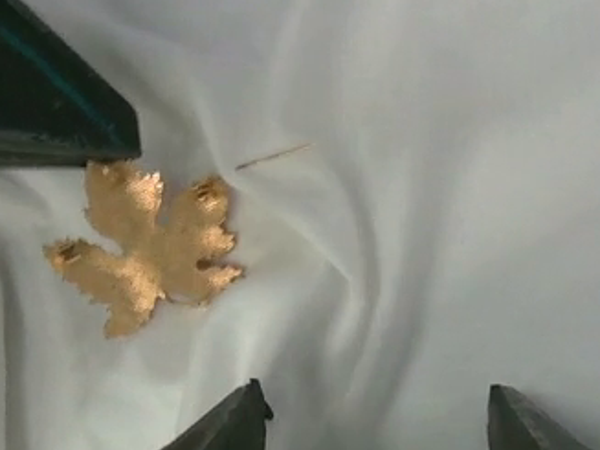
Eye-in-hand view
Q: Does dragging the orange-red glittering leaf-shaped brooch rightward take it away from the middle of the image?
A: No.
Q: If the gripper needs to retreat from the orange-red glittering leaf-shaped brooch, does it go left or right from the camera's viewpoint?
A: Right.
